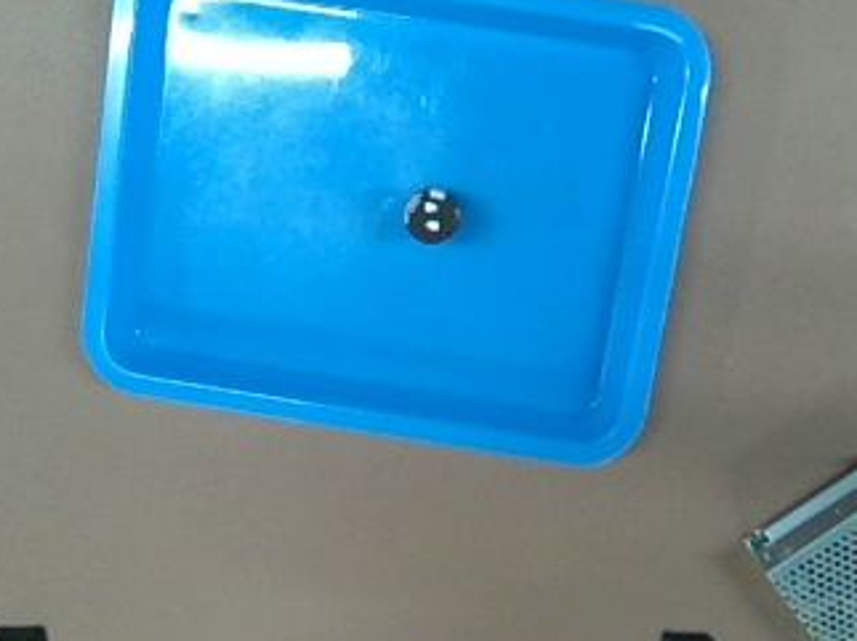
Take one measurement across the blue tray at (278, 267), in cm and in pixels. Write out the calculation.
Real size ≈ 33.4 cm
Edge pixels: (99, 153), (677, 244)
Apparent size = √((677 - 99)² + (244 - 153)²) = 585 px
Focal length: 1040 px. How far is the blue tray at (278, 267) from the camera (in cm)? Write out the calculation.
Depth = focal length · real size / apparent size = 1040 · 33.4 / 585 = 59.4 cm
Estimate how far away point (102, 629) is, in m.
0.666
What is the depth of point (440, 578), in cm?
65.2
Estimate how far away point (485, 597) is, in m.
0.653
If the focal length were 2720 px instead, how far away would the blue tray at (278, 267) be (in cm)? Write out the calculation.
Depth = focal length · real size / apparent size = 2720 · 33.4 / 585 = 155.3 cm
